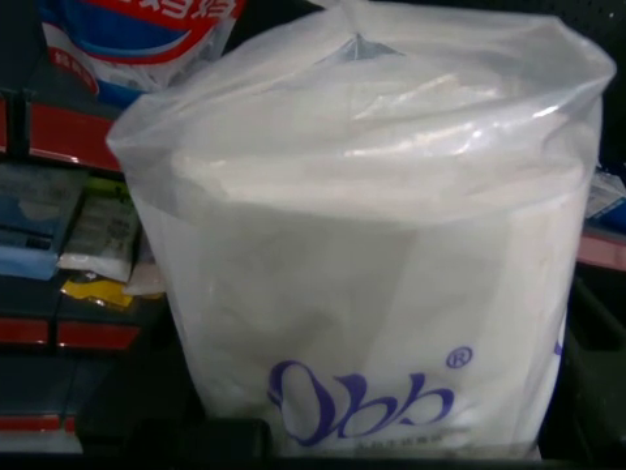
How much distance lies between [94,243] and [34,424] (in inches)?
18.96

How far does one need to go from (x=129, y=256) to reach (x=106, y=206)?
0.101 metres

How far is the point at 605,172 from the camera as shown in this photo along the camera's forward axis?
535 millimetres

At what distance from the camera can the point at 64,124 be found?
341mm

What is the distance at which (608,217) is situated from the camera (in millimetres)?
546

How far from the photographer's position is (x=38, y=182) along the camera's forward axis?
697 millimetres

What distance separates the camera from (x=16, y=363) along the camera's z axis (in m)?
0.909

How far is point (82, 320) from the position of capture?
2.163 ft

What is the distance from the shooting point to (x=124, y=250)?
692 millimetres

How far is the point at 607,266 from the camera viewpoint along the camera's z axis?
0.573 m

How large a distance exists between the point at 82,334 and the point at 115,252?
0.428ft

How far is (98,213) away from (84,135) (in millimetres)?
405

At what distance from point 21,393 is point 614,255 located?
1093 millimetres

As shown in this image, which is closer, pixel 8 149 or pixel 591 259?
pixel 8 149

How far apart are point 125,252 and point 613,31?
85.0cm

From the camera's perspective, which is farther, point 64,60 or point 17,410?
point 17,410

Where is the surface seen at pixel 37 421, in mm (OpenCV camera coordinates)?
(-556, 376, 895)

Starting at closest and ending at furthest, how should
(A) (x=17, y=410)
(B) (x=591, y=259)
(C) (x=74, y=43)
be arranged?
(C) (x=74, y=43) < (B) (x=591, y=259) < (A) (x=17, y=410)

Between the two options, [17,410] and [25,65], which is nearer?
[25,65]

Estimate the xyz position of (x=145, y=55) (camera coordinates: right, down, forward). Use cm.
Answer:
(-12.6, -13.4, 32.9)

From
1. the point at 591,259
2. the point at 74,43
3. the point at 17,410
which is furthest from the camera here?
the point at 17,410

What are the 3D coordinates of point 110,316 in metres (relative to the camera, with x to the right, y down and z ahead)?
(-0.311, 0.125, 0.675)

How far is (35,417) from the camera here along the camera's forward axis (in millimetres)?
894
